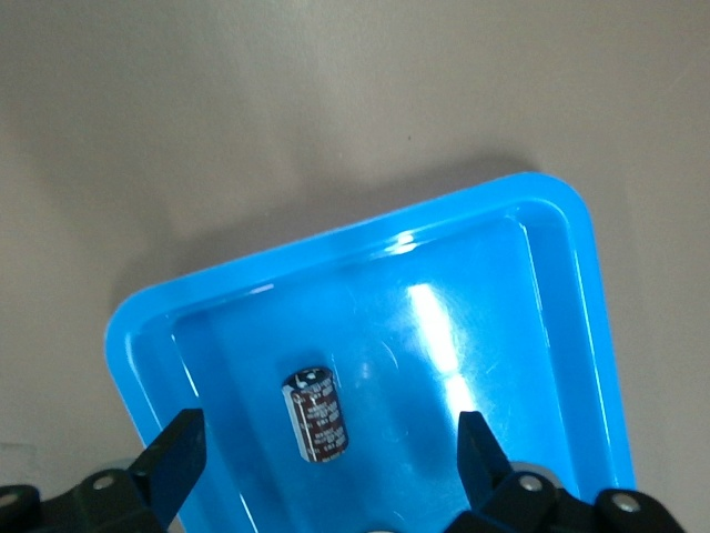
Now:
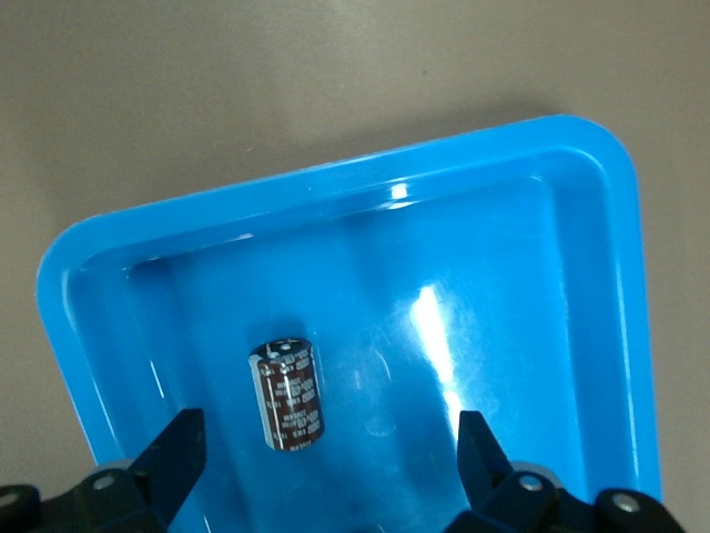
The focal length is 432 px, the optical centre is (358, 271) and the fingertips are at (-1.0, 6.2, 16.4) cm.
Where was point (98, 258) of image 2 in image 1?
[151, 321]
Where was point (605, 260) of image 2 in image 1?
[570, 282]
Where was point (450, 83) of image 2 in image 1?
[432, 144]
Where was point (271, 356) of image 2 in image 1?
[300, 386]
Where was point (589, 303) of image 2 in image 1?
[561, 317]
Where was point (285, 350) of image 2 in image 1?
[311, 379]
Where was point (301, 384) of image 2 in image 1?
[327, 407]
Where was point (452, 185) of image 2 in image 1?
[439, 231]
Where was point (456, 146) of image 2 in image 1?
[439, 206]
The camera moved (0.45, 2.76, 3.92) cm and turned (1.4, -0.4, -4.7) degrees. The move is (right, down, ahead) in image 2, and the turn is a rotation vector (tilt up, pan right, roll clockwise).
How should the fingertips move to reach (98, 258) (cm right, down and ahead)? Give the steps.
Same point in image 1: (151, 321)
Lens distortion: small
Corrected for the turn = (151, 321) rotated by (-1.4, 0.4, 4.7) degrees = (150, 315)
Shift in y = 315 - 258 = 57 px
Pixels from centre = 315 - 271 = 44 px
Depth = (focal length * move down - pixels from centre * move ahead) / shift = (432 * 2.76 - 44 * 3.92) / 57 = (1192.32 - 172.48) / 57 = 1019.84 / 57 = 17.9 cm
Right of the camera = (x - centre x) * depth / focal length = (98 - 358) * 17.9 / 432 = -10.8 cm
Down from the camera = (y - centre y) * depth / focal length = (258 - 271) * 17.9 / 432 = -0.5 cm
Offset = (right, down, depth) - fingertips = (-10.8, -0.5, 17.9) - (-1.0, 6.2, 16.4) = (-9.8, -6.7, 1.5) cm
If I closed now, would that point be between the fingertips? no
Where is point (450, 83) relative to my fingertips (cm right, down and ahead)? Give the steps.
Same point in image 1: (432, 144)
Lens distortion: small
Corrected for the turn = (432, 144) rotated by (-1.4, 0.4, 4.7) degrees = (444, 162)
Shift in y = 162 - 83 = 79 px
Pixels from centre = 162 - 271 = -109 px
Depth = (focal length * move down - pixels from centre * move ahead) / shift = (432 * 2.76 - (-109) * 3.92) / 79 = (1192.32 - (-427.28)) / 79 = 1619.6 / 79 = 20.5 cm
Right of the camera = (x - centre x) * depth / focal length = (450 - 358) * 20.5 / 432 = 4.4 cm
Down from the camera = (y - centre y) * depth / focal length = (83 - 271) * 20.5 / 432 = -8.9 cm
Offset = (right, down, depth) - fingertips = (4.4, -8.9, 20.5) - (-1.0, 6.2, 16.4) = (5.4, -15.1, 4.1) cm
If I closed now, would that point be between the fingertips? no
